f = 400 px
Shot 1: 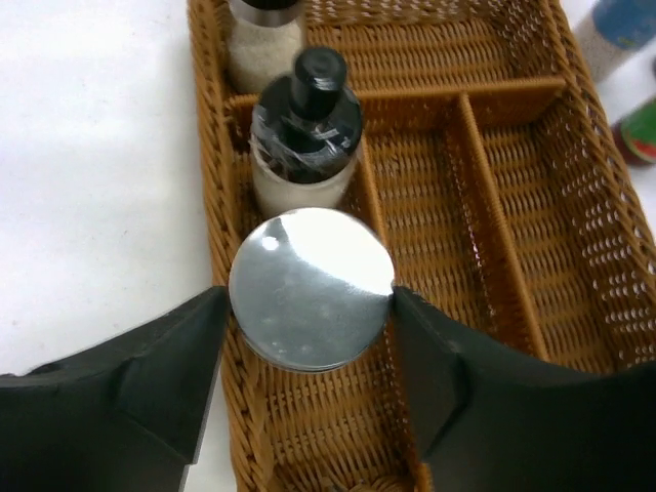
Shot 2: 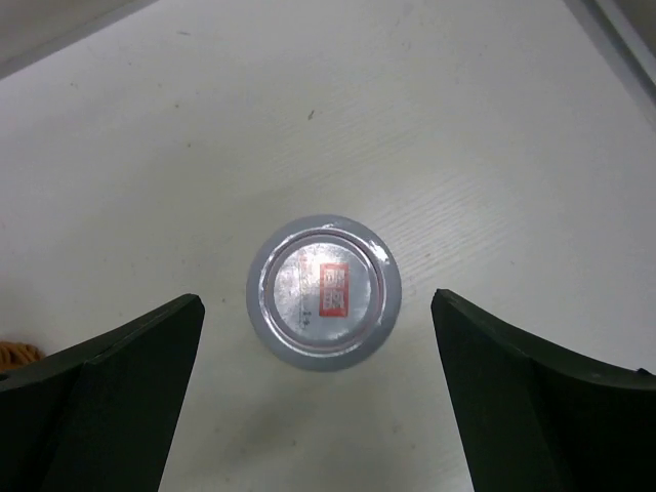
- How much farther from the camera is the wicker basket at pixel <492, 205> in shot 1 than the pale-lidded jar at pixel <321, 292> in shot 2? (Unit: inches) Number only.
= 4.6
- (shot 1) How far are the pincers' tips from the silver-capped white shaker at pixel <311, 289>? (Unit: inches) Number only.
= 0.5
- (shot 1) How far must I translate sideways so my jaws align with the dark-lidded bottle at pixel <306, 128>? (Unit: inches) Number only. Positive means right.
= -0.1
